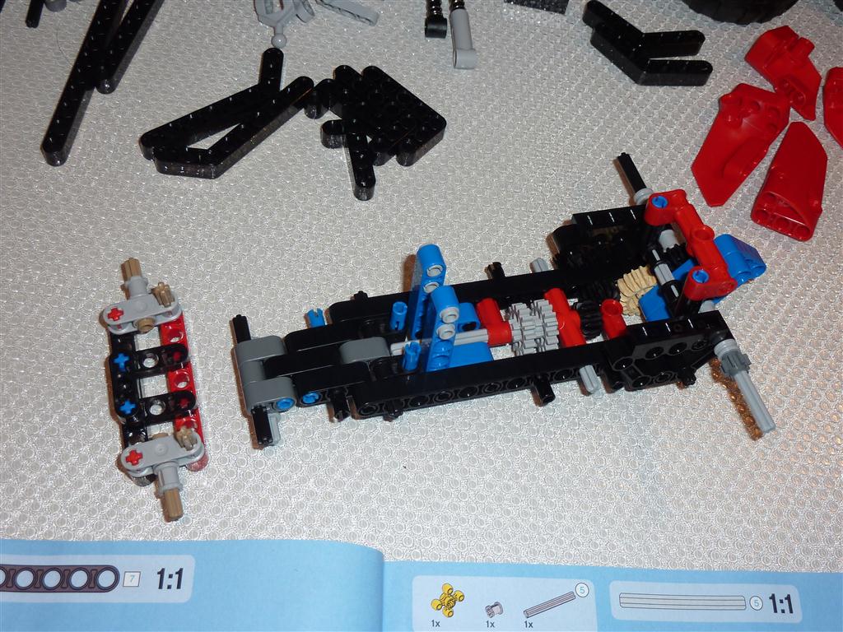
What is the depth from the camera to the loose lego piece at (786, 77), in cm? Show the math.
Opposite edges: (748, 49), (815, 117)
Actual size parallel to the image plane ≈ 3.8 cm
Size in pixels = sqrt((815 - 748)^2 + (117 - 49)^2) = 95 px
Focal length ≈ 1020 px
Distance from the camera = focal length * actual size / size in pixels = 1020 * 3.8 / 95 = 40.8 cm
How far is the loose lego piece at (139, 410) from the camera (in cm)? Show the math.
Opposite edges: (135, 258), (170, 522)
Actual size parallel to the image plane ≈ 8.1 cm
Size in pixels = sqrt((170 - 135)^2 + (522 - 258)^2) = 266 px
Distance from the camera = focal length * actual size / size in pixels = 1020 * 8.1 / 266 = 31.1 cm
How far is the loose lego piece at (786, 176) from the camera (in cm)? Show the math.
Opposite edges: (807, 125), (766, 228)
Actual size parallel to the image plane ≈ 4.2 cm
Size in pixels = sqrt((807 - 766)^2 + (228 - 125)^2) = 111 px
Distance from the camera = focal length * actual size / size in pixels = 1020 * 4.2 / 111 = 38.6 cm
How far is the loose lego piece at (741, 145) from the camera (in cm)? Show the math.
Opposite edges: (782, 95), (706, 204)
Actual size parallel to the image plane ≈ 5.0 cm
Size in pixels = sqrt((782 - 706)^2 + (204 - 95)^2) = 133 px
Distance from the camera = focal length * actual size / size in pixels = 1020 * 5.0 / 133 = 38.3 cm
